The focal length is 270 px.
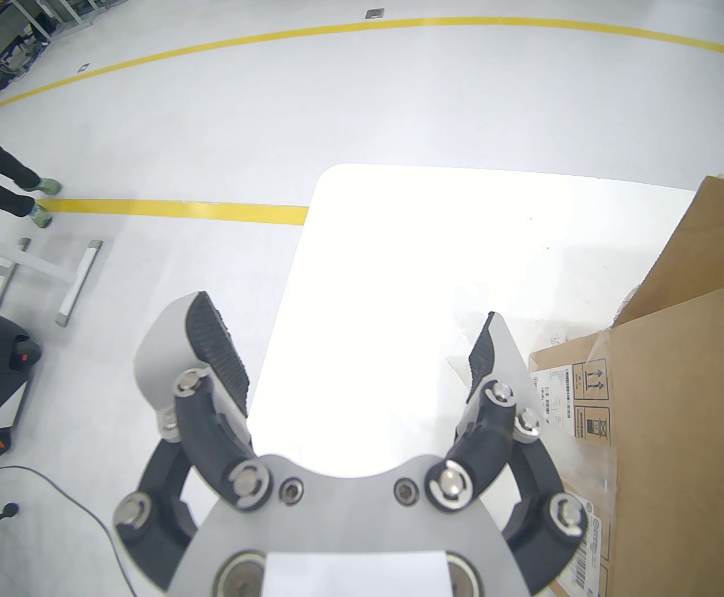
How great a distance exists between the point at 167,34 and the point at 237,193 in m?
2.02

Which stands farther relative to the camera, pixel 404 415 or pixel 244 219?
pixel 244 219

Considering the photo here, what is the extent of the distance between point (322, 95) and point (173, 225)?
3.500 ft

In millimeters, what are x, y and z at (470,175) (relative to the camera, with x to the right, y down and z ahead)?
(203, -216, 455)

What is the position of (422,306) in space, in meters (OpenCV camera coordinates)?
(0.104, 0.008, 0.400)

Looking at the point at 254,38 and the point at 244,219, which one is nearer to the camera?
the point at 244,219

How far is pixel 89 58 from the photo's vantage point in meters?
2.16

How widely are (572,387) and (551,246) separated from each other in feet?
0.79

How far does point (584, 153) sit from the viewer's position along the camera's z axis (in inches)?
44.13

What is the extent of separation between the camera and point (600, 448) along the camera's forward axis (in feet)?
0.61

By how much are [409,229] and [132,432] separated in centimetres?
132.4

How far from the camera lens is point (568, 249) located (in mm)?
390

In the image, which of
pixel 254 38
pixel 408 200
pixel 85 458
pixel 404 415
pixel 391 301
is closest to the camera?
pixel 404 415

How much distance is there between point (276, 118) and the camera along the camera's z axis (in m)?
1.47

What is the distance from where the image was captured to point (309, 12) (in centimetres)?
176.4

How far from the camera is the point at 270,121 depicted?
146.3 cm

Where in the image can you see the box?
(650, 395)

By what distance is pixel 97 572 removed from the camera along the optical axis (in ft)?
2.90
